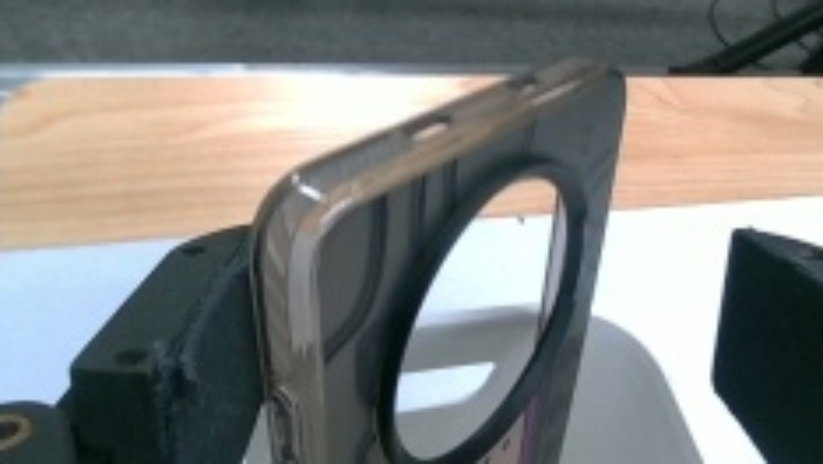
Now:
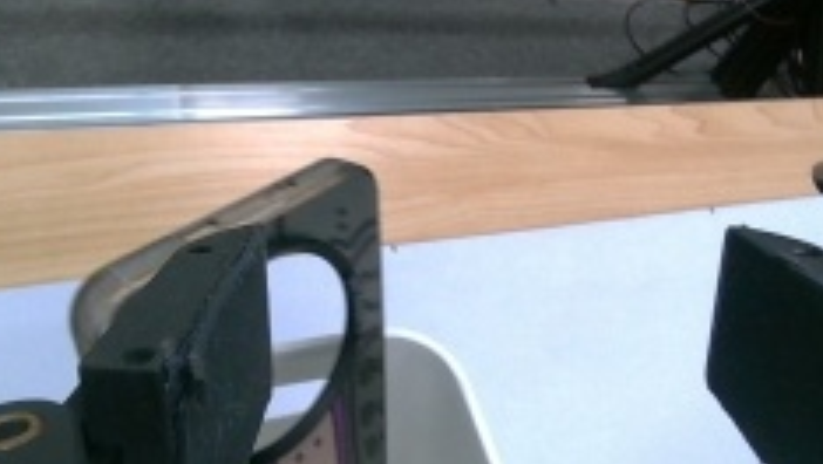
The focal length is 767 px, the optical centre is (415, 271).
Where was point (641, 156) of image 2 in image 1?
[786, 132]
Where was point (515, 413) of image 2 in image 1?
hidden
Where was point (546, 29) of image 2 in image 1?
[626, 18]
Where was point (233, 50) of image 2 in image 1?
[304, 31]
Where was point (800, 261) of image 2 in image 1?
on the gripper
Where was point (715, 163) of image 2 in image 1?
out of view
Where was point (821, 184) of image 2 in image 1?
out of view
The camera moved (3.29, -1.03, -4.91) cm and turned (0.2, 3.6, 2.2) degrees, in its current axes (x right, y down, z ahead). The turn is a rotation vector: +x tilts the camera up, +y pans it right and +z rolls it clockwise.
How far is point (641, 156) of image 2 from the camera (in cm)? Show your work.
In image 1: (786, 132)
Lens distortion: small
Corrected for the turn = (786, 132) rotated by (-0.2, -3.6, -2.2) degrees = (723, 126)
Parallax in x = 723 - 641 = 82 px
Pixels from centre = 723 - 415 = 308 px
Depth = (focal length × move right - pixels from centre × move ahead) / parallax = (767 × 3.29 - 308 × (-4.91)) / 82 = (2523.43 - (-1512.28)) / 82 = 4035.71 / 82 = 49.2 cm
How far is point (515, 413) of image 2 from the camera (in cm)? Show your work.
In image 1: hidden, so can't triangulate
Depth ≈ 33.7 cm
